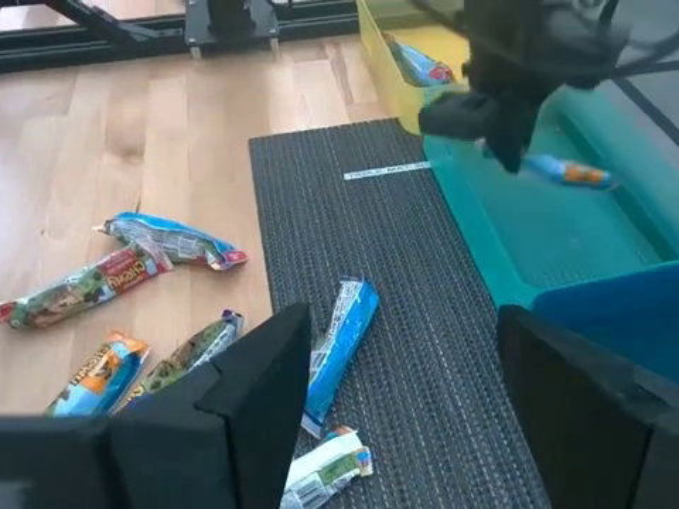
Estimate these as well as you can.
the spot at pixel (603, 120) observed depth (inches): 18.0
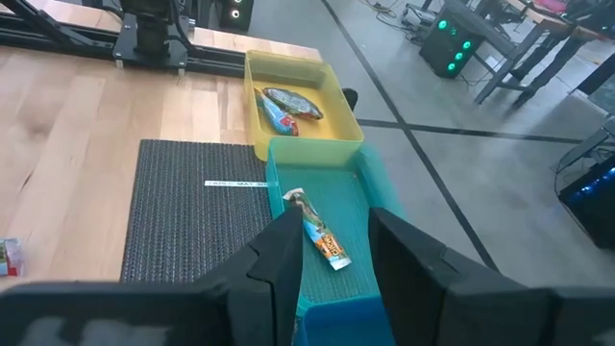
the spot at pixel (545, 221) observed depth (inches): 81.4
